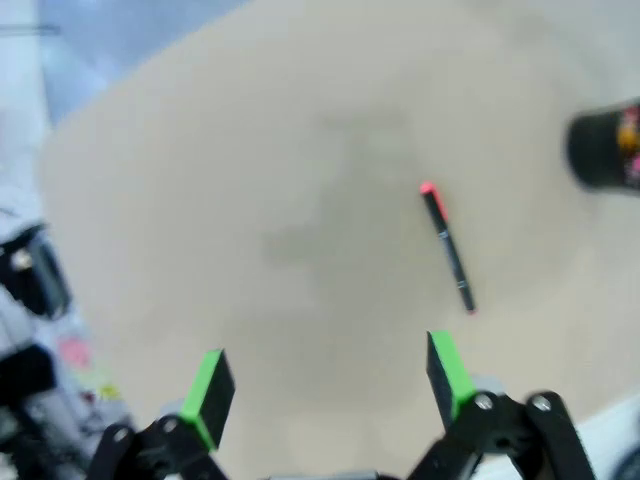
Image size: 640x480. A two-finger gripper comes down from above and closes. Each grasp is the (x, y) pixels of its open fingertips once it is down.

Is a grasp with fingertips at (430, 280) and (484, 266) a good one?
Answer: Yes

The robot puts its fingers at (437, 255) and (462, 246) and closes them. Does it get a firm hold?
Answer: Yes

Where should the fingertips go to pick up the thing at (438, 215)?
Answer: [[434, 257], [464, 244]]

